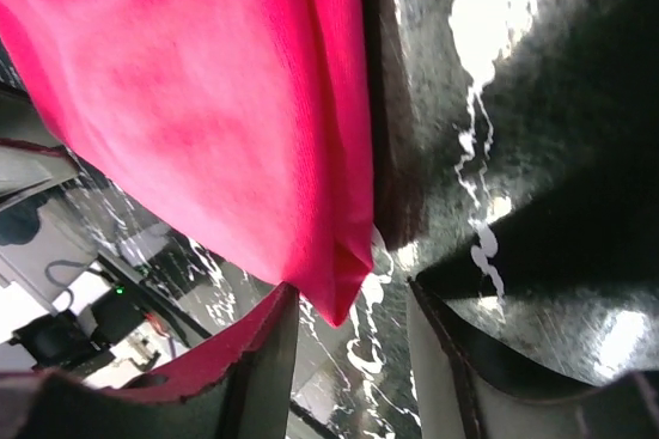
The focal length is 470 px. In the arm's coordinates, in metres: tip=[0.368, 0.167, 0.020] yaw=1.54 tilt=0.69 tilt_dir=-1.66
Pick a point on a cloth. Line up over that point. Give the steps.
Cloth: pixel (194, 65)
Spot straight below the gripper: (352, 289)
Gap right in the image: about -0.040 m
Gap up in the image: about 0.067 m
Image right, in the arm's axes = (cos(yaw), sin(yaw)) = (cos(1.54), sin(1.54)) = (0.031, 1.000)
Image up, in the arm's axes = (-sin(yaw), cos(yaw)) = (-1.000, 0.031)
Move = gap right * image right + gap up * image up = -0.040 * (0.031, 1.000) + 0.067 * (-1.000, 0.031) = (-0.068, -0.038) m
Goal = tip + move = (0.368, 0.167) + (-0.068, -0.038) = (0.300, 0.129) m
Distance to move = sqrt((-0.068)^2 + (-0.038)^2) = 0.078 m
Already lined up (within 0.02 m)? 0.078 >= 0.02, so no
